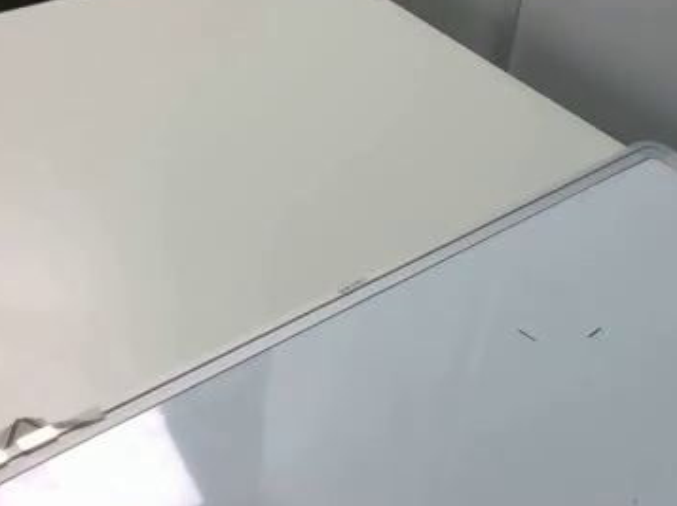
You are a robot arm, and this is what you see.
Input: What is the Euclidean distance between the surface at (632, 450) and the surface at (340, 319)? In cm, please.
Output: 18.2
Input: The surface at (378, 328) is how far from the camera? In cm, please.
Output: 67.2
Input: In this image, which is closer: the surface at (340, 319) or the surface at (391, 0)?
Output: surface at (340, 319)
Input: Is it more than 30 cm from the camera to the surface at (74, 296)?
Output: Yes
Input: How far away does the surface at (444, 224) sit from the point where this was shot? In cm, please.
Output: 77.3
